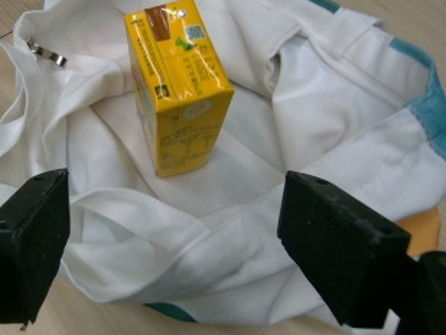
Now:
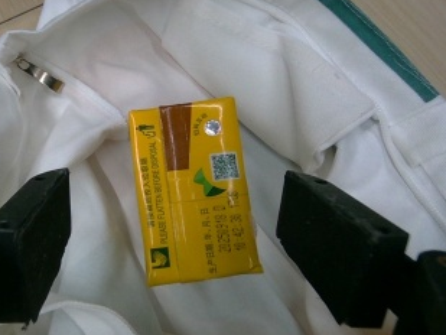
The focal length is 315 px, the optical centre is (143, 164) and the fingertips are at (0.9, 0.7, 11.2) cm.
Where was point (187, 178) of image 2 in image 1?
[170, 43]
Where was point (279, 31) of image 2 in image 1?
out of view
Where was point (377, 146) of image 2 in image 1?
[311, 53]
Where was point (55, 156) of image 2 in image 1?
[68, 100]
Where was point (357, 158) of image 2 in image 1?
[298, 63]
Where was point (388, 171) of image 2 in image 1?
[324, 68]
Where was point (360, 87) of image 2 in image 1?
[286, 14]
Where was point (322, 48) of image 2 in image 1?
out of view
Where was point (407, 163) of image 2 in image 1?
[334, 58]
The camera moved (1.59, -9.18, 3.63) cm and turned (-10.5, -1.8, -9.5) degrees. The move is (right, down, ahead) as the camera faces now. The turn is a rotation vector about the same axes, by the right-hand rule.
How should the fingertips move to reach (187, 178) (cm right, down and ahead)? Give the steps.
Same point in image 1: (170, 43)
Lens distortion: small
With the camera's turn undone = (170, 43) rotated by (10.5, 1.8, 9.5) degrees = (210, -22)
Shift in y = -22 - 178 = -200 px
Pixels from centre = -22 - 164 = -186 px
Depth = (focal length * move down - pixels from centre * move ahead) / shift = (315 * (-9.18) - (-186) * 3.63) / (-200) = (-2891.7 - (-675.18)) / (-200) = -2216.52 / (-200) = 11.1 cm
Right of the camera = (x - centre x) * depth / focal length = (187 - 143) * 11.1 / 315 = 1.6 cm
Down from the camera = (y - centre y) * depth / focal length = (178 - 164) * 11.1 / 315 = 0.5 cm
Offset = (right, down, depth) - fingertips = (1.6, 0.5, 11.1) - (0.9, 0.7, 11.2) = (0.7, -0.2, -0.1) cm
Between the fingers? yes
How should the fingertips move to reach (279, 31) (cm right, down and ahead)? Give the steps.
Same point in image 1: out of view, so can't triangulate
Depth by eye: about 20.0 cm
Right of the camera: about 8.7 cm
Down from the camera: about -8.6 cm
Offset = (right, down, depth) - fingertips = (8.7, -8.6, 20.0) - (0.9, 0.7, 11.2) = (7.8, -9.3, 8.8) cm
Between the fingers? no
